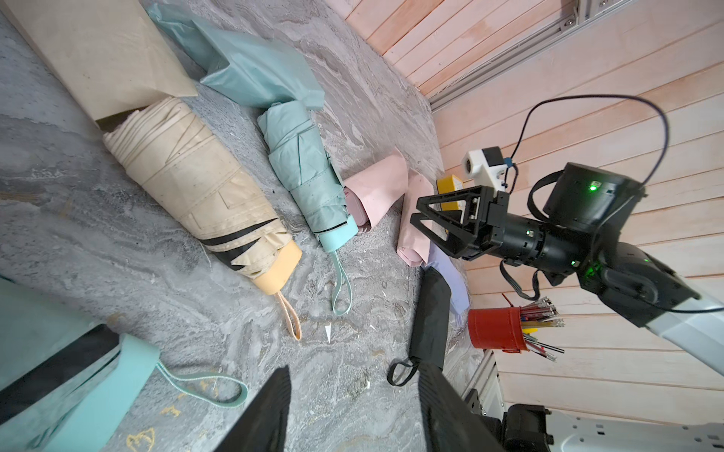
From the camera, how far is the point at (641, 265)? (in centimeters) 26.6 centimeters
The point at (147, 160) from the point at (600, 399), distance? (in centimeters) 94.4 centimeters
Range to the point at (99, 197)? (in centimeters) 16.7 centimeters
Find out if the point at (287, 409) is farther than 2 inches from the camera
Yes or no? Yes
